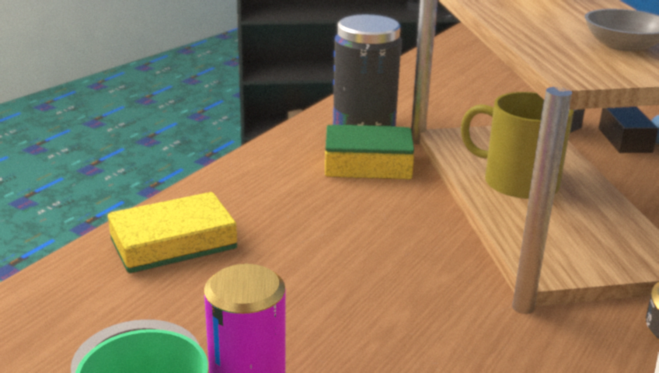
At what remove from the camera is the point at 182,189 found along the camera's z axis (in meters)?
0.928

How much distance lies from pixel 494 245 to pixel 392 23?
335 millimetres

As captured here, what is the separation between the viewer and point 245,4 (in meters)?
2.196

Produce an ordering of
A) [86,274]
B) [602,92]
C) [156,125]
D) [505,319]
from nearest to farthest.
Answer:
[602,92], [505,319], [86,274], [156,125]

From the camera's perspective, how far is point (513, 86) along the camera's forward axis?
1236 millimetres

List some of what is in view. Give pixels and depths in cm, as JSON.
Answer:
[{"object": "mug", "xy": [512, 141], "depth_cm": 87.0}, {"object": "jar", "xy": [367, 71], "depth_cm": 99.1}]

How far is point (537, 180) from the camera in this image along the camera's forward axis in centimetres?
67.8

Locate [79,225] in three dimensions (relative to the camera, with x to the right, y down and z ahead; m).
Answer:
(-0.644, 0.101, 2.118)

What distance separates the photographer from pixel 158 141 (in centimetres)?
257.2

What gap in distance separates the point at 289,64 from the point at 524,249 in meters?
1.618

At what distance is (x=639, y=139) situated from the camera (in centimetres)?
103.0

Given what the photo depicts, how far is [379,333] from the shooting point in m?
0.708

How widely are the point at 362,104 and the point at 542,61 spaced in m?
0.335

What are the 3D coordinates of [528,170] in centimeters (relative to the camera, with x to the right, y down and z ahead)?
(21.3, -1.7, 87.7)

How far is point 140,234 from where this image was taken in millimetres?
785

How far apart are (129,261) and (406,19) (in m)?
1.477

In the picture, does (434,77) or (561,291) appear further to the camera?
(434,77)

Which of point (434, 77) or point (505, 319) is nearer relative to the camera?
point (505, 319)
